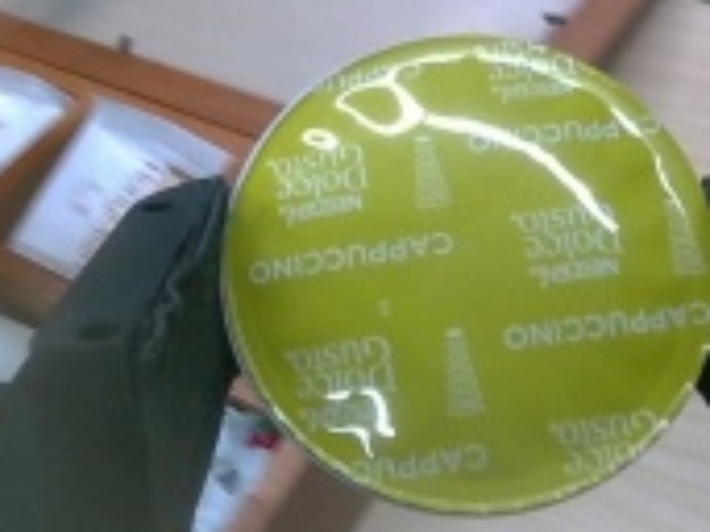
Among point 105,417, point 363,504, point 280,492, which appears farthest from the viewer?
point 363,504

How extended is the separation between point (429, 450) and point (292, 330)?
0.058ft

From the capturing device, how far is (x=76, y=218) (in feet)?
0.871

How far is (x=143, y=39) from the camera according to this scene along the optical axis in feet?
1.230

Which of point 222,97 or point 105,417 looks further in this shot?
point 222,97

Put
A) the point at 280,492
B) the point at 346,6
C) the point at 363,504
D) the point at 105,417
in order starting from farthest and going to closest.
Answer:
the point at 346,6 → the point at 363,504 → the point at 280,492 → the point at 105,417

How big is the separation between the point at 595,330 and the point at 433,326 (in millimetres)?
16

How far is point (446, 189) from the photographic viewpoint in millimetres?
90

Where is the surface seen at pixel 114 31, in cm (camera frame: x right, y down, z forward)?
(-10.1, -9.9, 37.7)

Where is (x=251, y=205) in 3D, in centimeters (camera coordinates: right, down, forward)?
(-1.1, -0.6, 9.3)

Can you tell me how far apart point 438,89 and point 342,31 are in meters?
0.280

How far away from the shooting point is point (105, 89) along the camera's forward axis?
0.284 meters

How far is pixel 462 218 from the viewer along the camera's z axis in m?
0.090

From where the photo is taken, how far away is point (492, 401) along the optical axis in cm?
8.9

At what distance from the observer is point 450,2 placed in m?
0.352

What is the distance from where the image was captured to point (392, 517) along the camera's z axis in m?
0.241

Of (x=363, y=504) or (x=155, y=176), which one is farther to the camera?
(x=155, y=176)

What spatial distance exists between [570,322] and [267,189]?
0.033 meters

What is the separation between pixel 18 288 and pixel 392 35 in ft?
0.580

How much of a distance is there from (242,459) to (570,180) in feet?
0.436

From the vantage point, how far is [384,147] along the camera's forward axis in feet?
0.299

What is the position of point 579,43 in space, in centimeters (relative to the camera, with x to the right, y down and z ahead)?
(7.5, -7.5, 29.5)

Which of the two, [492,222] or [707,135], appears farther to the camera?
[707,135]
